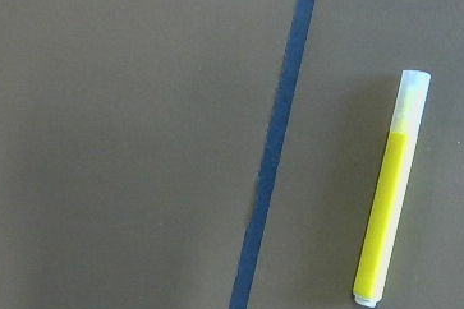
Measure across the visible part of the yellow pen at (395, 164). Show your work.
Physical size ≈ 13.2 cm
Opposite edges: (364, 305), (416, 70)
Apparent size = √((416 - 364)² + (305 - 70)²) = 241 px
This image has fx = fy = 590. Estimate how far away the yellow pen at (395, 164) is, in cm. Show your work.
Depth = focal length · physical size / apparent size = 590 · 13.2 / 241 = 32.3 cm
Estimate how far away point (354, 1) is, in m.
0.336
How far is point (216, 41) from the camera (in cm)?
33.9
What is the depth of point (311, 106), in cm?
33.7
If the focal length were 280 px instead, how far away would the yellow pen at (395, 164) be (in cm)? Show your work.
Depth = focal length · physical size / apparent size = 280 · 13.2 / 241 = 15.3 cm
